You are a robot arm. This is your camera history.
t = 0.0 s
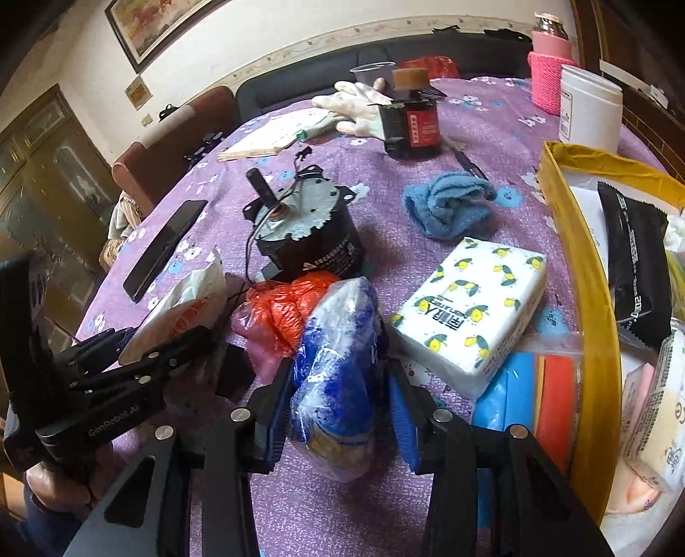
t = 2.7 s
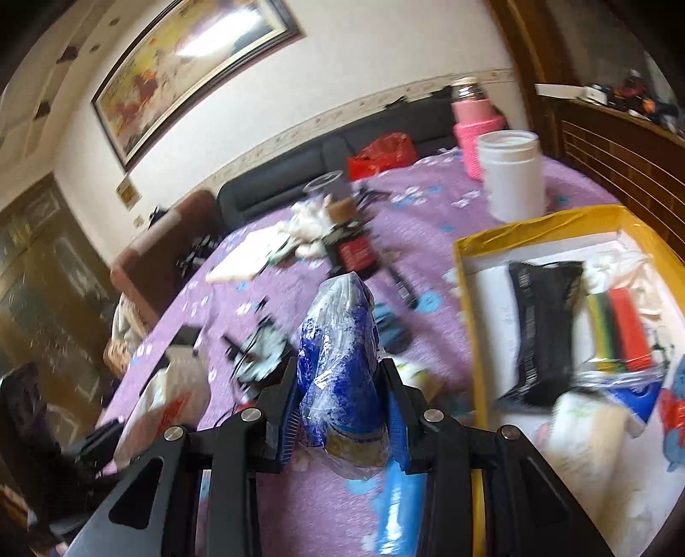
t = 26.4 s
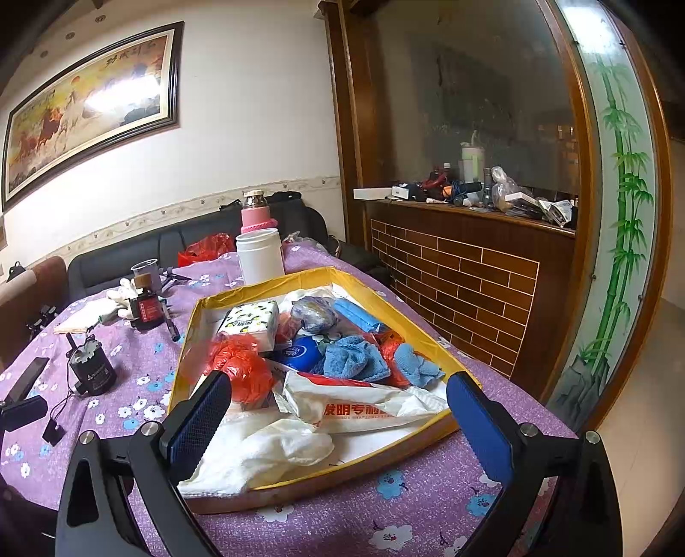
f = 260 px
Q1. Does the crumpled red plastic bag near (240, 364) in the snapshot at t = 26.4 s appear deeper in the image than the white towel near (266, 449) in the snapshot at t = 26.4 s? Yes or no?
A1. Yes.

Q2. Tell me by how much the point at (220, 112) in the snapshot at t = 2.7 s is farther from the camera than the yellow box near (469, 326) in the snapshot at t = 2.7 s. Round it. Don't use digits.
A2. One hundred nineteen centimetres.

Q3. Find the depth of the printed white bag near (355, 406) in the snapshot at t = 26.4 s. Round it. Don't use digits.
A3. Seventeen centimetres.

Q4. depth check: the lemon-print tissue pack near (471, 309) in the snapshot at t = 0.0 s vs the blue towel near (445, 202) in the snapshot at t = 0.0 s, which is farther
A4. The blue towel.

